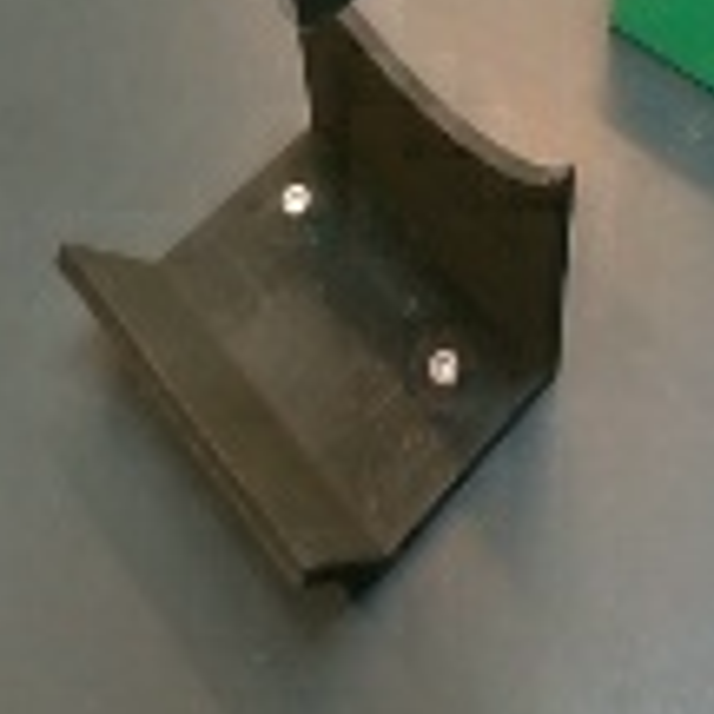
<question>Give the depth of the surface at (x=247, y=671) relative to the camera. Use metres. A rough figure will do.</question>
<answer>0.31 metres</answer>
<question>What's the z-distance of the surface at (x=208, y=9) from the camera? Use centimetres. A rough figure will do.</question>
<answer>43 centimetres</answer>
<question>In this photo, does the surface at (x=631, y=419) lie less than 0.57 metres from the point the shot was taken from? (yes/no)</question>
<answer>yes</answer>
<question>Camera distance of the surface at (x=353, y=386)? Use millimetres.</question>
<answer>336 millimetres</answer>
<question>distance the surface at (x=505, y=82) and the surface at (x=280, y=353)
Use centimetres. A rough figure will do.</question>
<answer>13 centimetres</answer>
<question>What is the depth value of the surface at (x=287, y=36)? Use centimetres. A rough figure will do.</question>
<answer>42 centimetres</answer>
